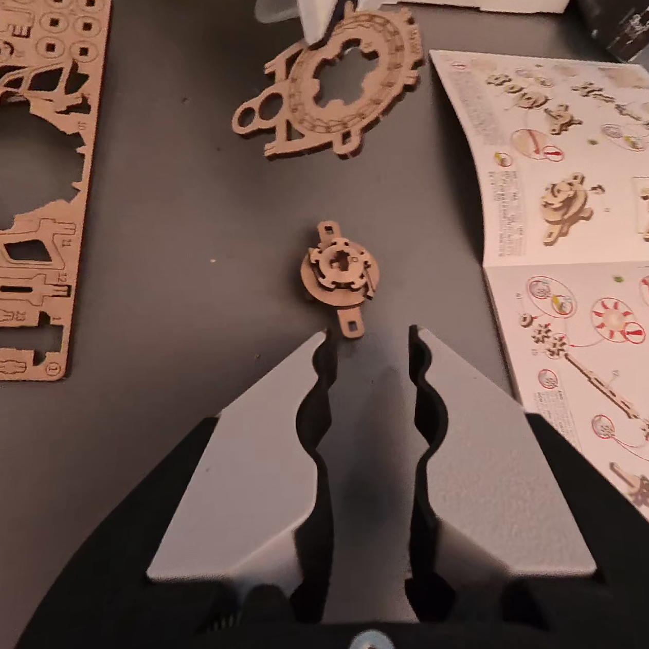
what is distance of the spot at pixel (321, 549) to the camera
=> about 0.075 m
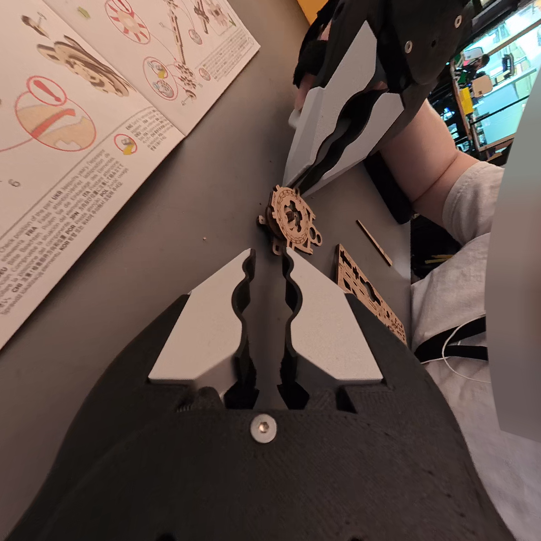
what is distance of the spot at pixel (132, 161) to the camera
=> about 0.101 m
